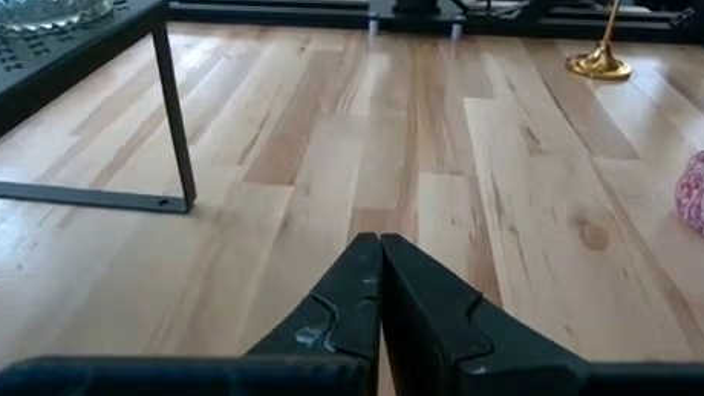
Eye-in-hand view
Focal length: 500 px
Compute the depth of point (366,187) in camera coordinates.
[1] 239 millimeters
[2] 355 millimeters
[2]
Camera distance of point (594,87)?
[1] 240 millimeters
[2] 517 millimeters
[2]
Would you say point (68,78) lies more than 70 millimeters from where the camera is?
[1] Yes
[2] No
[1]
Point (444,285) — depth?
[1] 156 millimeters
[2] 80 millimeters
[2]
